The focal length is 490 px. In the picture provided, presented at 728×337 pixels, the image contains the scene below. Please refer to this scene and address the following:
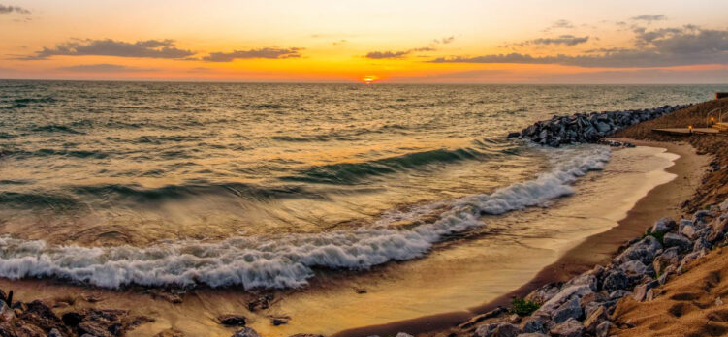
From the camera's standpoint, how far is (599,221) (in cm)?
1350

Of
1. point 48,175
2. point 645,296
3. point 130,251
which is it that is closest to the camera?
point 645,296

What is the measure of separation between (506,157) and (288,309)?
66.9 feet

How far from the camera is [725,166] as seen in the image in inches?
720

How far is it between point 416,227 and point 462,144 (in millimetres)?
17514

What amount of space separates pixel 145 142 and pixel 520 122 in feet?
109

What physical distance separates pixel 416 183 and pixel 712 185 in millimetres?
8948

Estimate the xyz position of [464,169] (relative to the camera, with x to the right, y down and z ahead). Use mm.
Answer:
(4349, 70, 21988)

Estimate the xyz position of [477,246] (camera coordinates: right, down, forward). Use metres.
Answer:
(2.57, 1.80, 11.55)

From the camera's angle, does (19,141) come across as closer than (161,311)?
No

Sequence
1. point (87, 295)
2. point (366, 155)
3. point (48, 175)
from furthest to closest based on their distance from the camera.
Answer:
1. point (366, 155)
2. point (48, 175)
3. point (87, 295)

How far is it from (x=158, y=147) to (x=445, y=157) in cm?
1503

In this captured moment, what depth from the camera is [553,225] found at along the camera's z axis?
1331cm

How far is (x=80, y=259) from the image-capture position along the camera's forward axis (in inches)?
361

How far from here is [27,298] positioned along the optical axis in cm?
776

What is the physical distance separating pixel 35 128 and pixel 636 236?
34440mm

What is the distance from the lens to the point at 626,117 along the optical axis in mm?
40284

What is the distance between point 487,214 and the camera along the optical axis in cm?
1428

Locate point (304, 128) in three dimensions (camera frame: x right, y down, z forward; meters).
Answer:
(-4.53, -3.04, 36.91)

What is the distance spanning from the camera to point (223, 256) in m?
9.73

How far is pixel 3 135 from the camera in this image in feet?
91.9

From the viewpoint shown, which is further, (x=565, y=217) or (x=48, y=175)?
(x=48, y=175)

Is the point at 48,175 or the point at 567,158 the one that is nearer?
the point at 48,175
